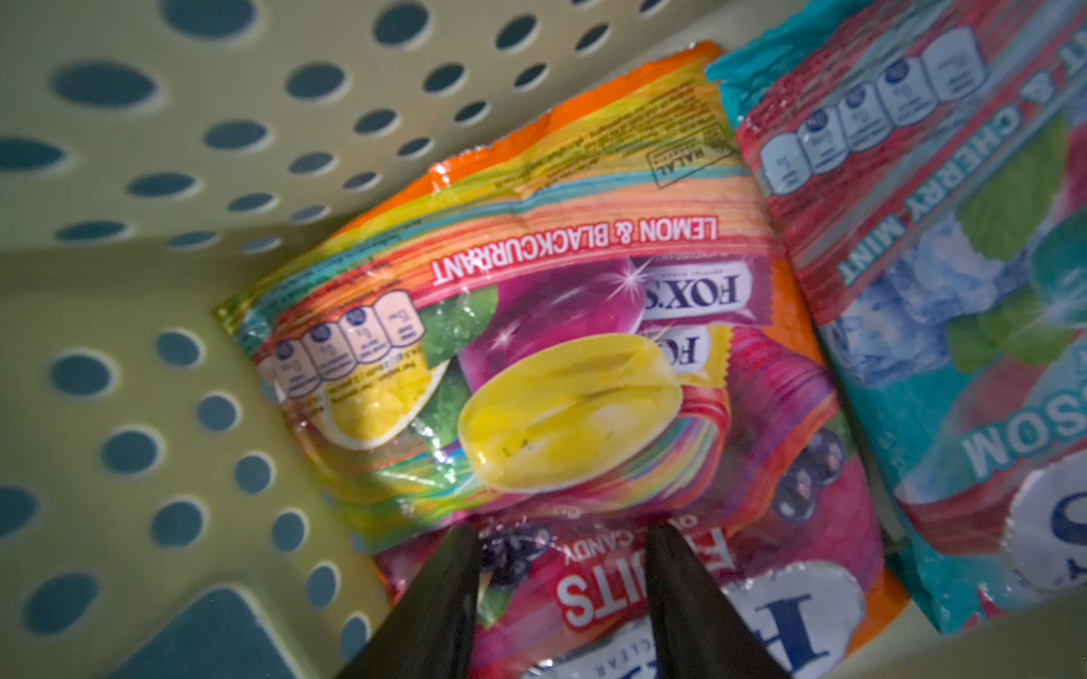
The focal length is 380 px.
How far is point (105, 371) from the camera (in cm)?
6.8
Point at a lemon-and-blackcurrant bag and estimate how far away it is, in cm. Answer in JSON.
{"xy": [559, 365], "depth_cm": 9.2}
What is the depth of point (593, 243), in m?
0.093
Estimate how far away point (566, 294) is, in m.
0.092
